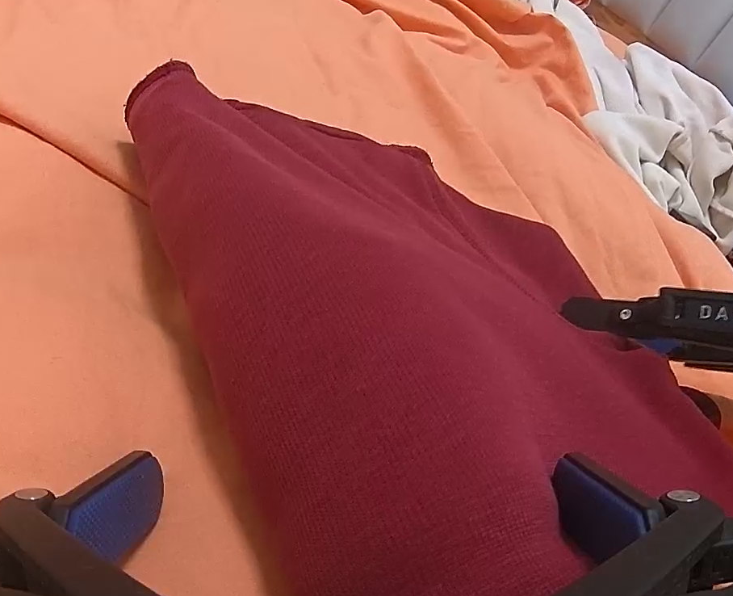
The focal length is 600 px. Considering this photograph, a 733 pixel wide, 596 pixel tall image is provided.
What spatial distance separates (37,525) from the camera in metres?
0.08

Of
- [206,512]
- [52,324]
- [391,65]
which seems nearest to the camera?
[206,512]

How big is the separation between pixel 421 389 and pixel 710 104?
782 millimetres

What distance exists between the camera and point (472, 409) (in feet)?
0.45

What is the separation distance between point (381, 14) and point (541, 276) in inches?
15.57

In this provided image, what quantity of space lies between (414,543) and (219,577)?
0.05 metres

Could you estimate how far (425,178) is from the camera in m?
0.30

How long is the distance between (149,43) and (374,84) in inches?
7.11

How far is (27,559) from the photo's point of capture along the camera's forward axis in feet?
0.24

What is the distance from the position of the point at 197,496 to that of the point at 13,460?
0.05 meters

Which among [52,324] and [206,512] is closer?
[206,512]

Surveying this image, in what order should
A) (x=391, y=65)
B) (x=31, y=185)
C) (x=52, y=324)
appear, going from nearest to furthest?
(x=52, y=324), (x=31, y=185), (x=391, y=65)

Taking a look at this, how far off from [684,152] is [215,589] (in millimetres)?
711

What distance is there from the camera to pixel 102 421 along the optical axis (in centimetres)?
15.4

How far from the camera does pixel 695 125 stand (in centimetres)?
67.2

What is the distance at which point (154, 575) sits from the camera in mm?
128

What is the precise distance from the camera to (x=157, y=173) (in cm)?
20.6

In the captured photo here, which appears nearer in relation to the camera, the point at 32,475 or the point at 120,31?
the point at 32,475

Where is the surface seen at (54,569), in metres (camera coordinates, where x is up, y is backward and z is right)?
(-0.037, -0.070, -0.043)

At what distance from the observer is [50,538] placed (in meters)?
0.08

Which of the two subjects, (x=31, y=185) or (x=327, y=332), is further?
(x=31, y=185)

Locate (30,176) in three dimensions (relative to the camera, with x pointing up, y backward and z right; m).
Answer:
(0.049, -0.211, -0.133)

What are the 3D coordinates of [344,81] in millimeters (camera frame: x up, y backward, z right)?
(160, -429, -16)
